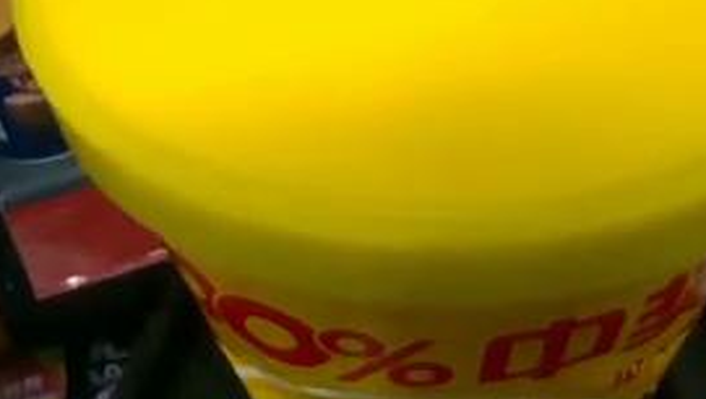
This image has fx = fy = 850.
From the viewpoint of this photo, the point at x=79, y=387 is 77.8 cm away.
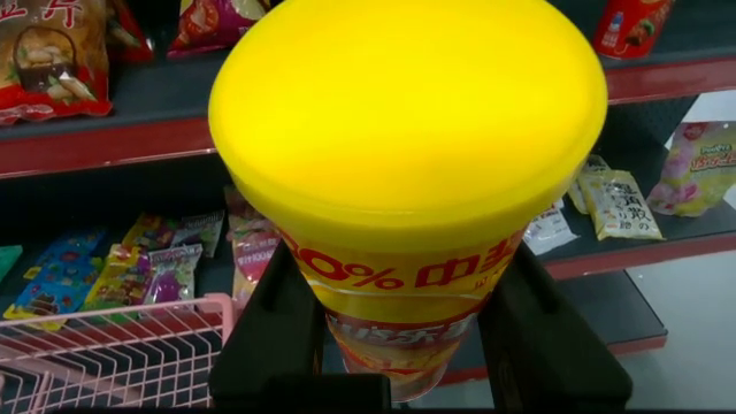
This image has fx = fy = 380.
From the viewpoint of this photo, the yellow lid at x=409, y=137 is 5.5 cm away.
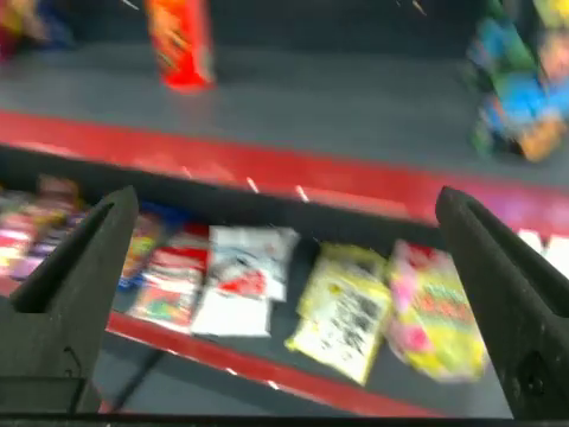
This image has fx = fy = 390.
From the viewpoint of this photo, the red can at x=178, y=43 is 46.0 cm away.
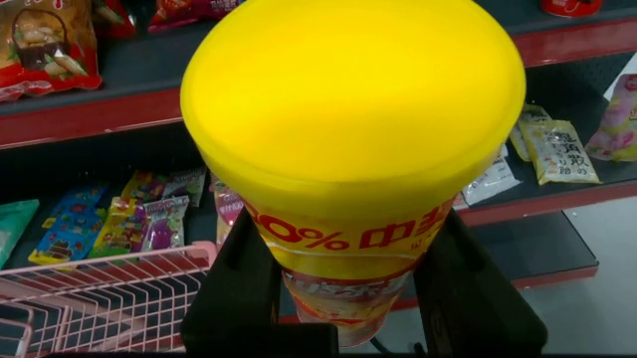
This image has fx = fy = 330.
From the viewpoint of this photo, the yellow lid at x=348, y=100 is 5.6 cm away.
